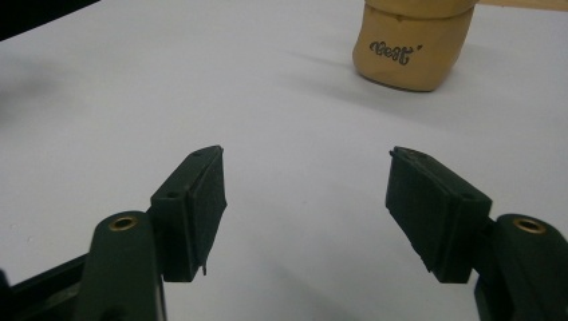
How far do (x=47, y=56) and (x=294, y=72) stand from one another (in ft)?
1.113

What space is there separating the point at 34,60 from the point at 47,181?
0.258 m

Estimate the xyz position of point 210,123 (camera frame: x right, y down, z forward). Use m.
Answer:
(-0.060, -0.031, 0.241)

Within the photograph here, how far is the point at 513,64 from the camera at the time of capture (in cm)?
24.3

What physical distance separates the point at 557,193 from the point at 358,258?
0.117 m

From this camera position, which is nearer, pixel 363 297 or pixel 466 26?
pixel 363 297

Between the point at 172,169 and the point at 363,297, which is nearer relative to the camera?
the point at 363,297

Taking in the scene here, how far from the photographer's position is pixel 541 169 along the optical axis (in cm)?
17.1

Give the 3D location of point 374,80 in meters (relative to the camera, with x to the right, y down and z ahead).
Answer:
(0.080, -0.070, 0.252)

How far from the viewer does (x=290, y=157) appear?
0.204m

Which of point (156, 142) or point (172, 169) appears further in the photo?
point (156, 142)

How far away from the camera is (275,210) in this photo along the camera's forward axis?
0.578 ft

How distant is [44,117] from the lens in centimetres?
28.1

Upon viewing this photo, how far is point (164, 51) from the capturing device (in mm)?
348

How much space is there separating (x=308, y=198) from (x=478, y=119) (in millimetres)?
136

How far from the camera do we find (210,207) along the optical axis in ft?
0.284

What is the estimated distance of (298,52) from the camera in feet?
0.997
